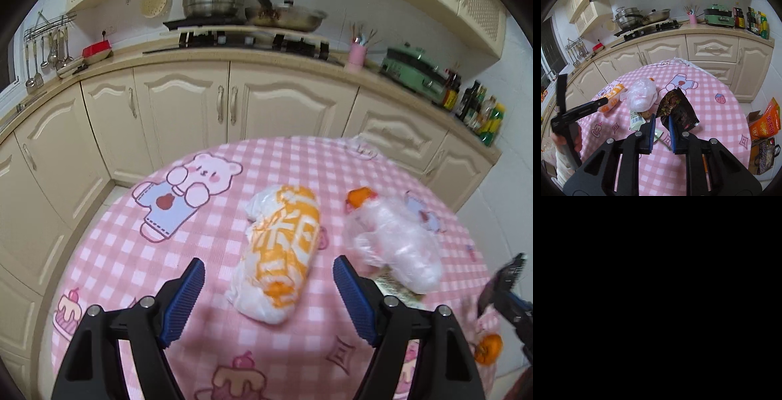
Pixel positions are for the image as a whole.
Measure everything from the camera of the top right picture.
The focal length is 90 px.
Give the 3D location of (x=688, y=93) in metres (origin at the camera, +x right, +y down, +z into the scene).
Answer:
(0.067, 0.002, 0.232)

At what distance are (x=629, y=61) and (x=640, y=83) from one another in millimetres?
743

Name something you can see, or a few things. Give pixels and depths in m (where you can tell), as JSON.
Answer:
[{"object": "dark patterned bag", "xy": [765, 153]}, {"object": "black snack wrapper", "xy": [676, 108], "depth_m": 0.136}, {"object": "green-white wrapper", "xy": [636, 120], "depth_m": 0.194}, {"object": "orange sack", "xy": [767, 120]}]

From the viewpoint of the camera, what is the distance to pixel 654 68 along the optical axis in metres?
0.365

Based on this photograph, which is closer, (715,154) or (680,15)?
(715,154)

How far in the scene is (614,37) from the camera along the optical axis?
1.234 metres

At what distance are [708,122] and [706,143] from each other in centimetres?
11.1

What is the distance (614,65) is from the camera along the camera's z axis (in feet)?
3.134

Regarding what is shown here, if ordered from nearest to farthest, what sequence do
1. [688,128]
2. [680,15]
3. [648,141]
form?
1. [648,141]
2. [688,128]
3. [680,15]

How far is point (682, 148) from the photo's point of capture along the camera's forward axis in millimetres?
67

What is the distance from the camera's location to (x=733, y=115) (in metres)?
0.153

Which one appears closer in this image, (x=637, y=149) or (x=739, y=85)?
(x=637, y=149)

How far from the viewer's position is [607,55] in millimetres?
857

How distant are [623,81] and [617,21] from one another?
2.924 ft

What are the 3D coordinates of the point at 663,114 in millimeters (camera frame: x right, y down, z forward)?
(2, 29, 126)

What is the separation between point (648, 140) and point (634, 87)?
171 mm

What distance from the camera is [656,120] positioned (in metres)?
0.203

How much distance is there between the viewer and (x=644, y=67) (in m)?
0.397
